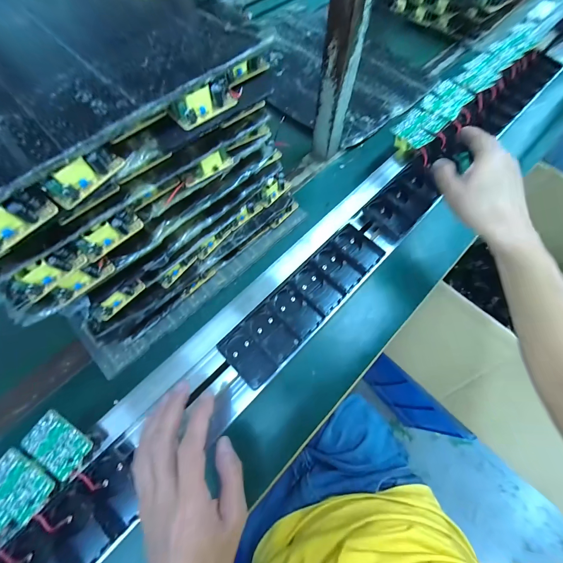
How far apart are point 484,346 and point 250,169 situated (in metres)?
0.476

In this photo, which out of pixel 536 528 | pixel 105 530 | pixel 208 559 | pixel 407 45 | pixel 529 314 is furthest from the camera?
pixel 536 528

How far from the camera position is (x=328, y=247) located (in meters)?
0.379

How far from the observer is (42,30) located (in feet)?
0.866

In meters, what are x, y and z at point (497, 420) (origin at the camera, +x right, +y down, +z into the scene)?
(0.381, 0.245, 0.464)

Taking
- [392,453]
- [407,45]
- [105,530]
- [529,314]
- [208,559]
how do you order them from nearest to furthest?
[208,559] → [105,530] → [529,314] → [392,453] → [407,45]

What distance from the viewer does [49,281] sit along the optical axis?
10.25 inches

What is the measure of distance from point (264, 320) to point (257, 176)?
20.8 centimetres

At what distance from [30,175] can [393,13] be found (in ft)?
3.171

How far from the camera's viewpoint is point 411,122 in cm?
44.5

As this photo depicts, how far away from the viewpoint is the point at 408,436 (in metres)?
1.004

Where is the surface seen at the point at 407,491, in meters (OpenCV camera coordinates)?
(0.200, 0.332, 0.416)

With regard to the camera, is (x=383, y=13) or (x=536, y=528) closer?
(x=383, y=13)

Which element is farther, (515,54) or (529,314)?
(515,54)

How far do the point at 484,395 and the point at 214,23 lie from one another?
26.27 inches

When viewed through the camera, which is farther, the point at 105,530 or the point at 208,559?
the point at 105,530

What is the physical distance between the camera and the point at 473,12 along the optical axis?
632mm

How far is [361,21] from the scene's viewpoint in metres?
0.336

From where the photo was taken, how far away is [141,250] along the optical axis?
0.315 m

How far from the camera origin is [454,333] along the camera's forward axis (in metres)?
0.469

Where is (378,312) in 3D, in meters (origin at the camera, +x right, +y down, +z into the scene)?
(0.157, 0.051, 0.427)

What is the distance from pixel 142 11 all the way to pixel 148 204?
0.665ft

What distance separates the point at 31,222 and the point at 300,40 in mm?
788
